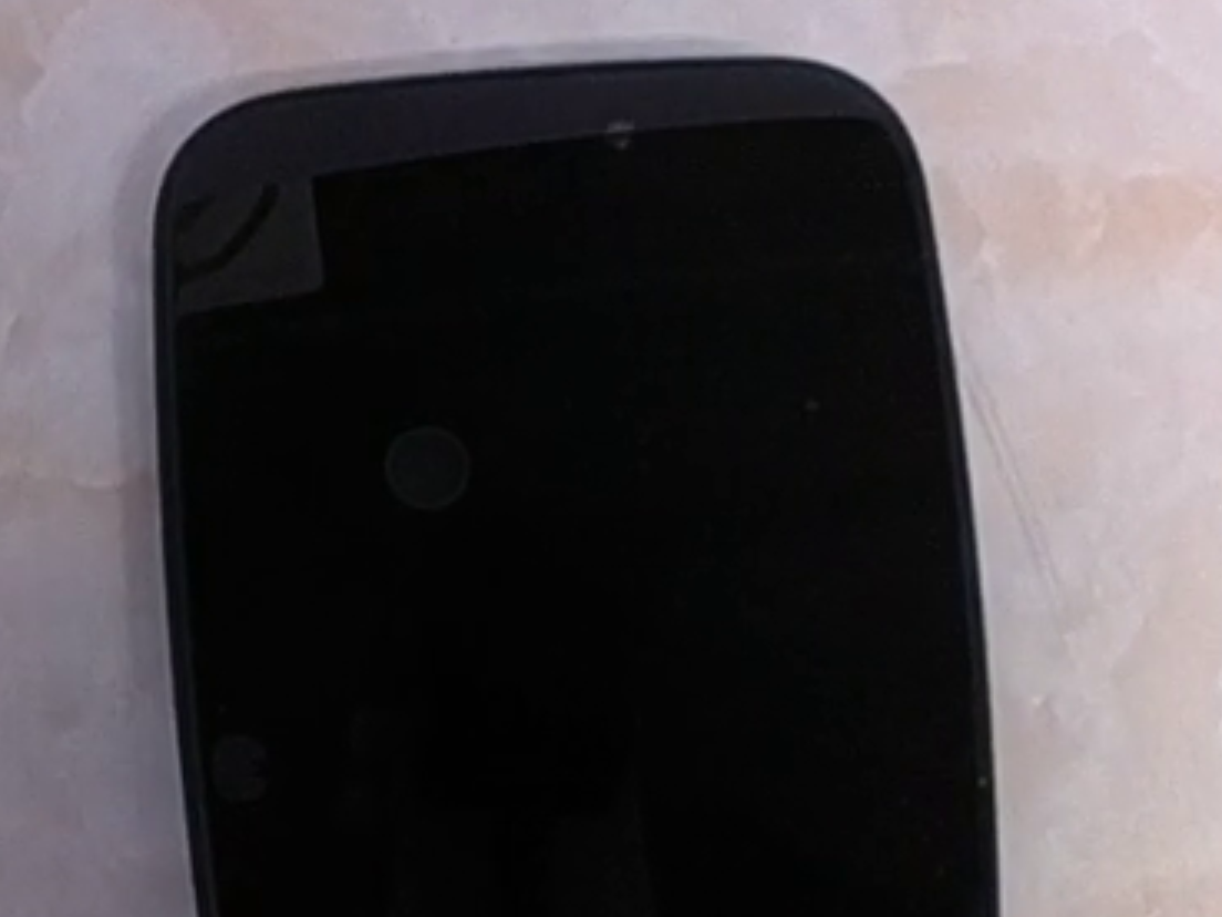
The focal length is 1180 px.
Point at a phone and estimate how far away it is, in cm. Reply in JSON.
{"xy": [576, 569], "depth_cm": 10.2}
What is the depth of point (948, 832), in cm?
10.1
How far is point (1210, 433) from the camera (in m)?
0.111
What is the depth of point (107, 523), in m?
0.108
